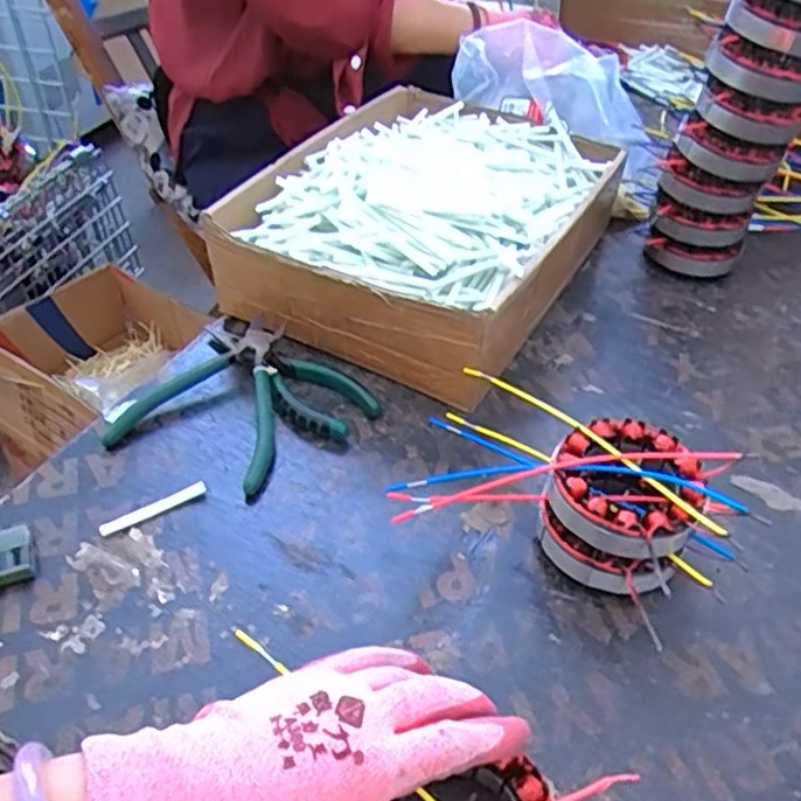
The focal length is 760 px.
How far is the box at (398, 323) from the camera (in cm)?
64.6
